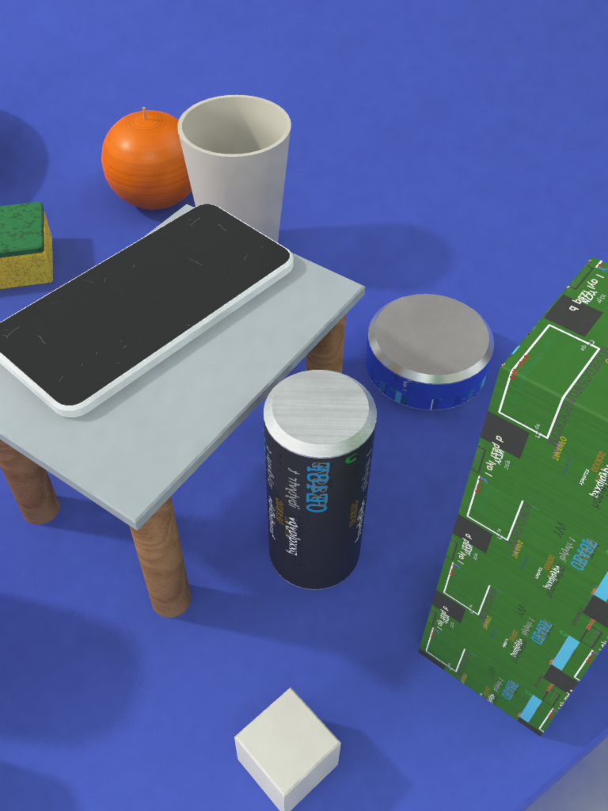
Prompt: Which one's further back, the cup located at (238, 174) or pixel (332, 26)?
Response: Pixel (332, 26)

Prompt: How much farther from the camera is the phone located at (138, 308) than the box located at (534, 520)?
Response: 12 cm

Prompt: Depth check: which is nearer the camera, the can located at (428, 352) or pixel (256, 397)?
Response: Pixel (256, 397)

